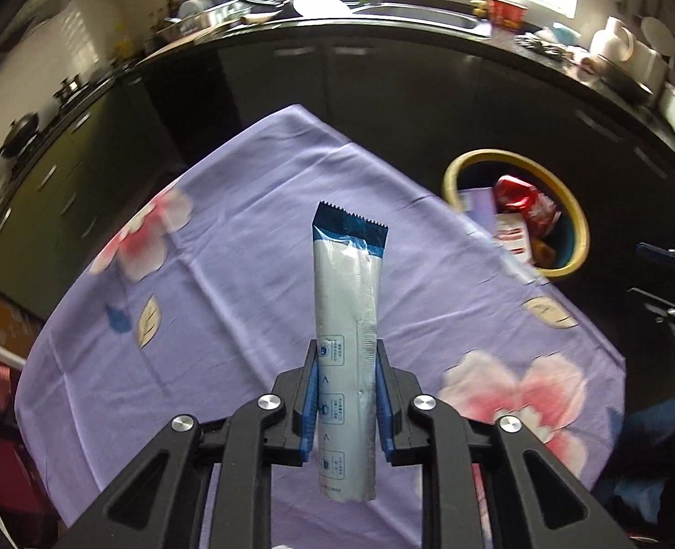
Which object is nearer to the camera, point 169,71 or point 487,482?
point 487,482

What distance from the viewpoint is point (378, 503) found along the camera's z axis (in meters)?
0.148

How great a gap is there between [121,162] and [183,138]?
0.446 m

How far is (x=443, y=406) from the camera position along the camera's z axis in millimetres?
74

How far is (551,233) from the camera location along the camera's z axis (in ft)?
1.143

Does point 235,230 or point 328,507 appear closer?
point 328,507

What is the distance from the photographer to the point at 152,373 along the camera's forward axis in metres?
0.208

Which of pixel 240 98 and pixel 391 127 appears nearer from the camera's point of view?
pixel 391 127

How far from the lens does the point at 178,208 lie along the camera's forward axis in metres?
0.281

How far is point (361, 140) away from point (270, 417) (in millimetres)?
852

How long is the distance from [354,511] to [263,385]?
0.118 metres

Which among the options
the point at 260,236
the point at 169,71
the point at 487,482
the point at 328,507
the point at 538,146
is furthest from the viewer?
the point at 169,71

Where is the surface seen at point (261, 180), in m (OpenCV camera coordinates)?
(-0.087, -0.106, 0.302)

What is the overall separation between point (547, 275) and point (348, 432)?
30.0cm

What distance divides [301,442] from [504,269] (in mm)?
230

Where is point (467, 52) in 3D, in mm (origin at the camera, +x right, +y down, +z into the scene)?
(270, -473, 411)

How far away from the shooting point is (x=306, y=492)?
157 millimetres

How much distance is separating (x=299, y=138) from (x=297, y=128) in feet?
0.062

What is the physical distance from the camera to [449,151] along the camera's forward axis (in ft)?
2.220

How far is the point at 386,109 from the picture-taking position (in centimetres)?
65.4

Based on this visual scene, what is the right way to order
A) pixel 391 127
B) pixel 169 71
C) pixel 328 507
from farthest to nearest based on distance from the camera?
pixel 169 71
pixel 391 127
pixel 328 507

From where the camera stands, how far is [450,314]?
21.2cm

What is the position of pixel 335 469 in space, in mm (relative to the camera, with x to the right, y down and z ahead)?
(-1, 71, 86)
